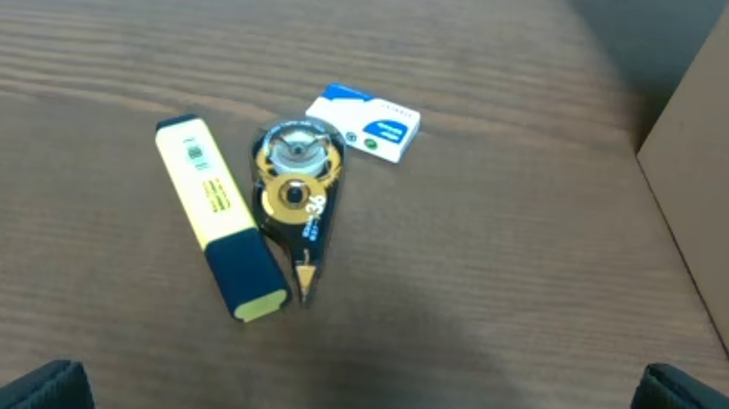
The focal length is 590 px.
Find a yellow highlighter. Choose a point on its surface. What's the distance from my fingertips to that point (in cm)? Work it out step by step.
Where the fingertips would meet: at (350, 395), depth ≈ 9.5 cm
Yellow highlighter: at (250, 277), depth ≈ 23.6 cm
Forward = object depth − fingertip depth = 23.6 − 9.5 = 14.1 cm
Right of the fingertips ≈ -4.2 cm
Down from the fingertips ≈ 0.2 cm
Total distance = √(forward² + right² + down²) = √(14.1² + (-4.2)² + 0.2²) = 14.7 cm
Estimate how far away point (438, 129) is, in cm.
32.2
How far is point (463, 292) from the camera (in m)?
0.255
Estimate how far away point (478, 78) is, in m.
0.354
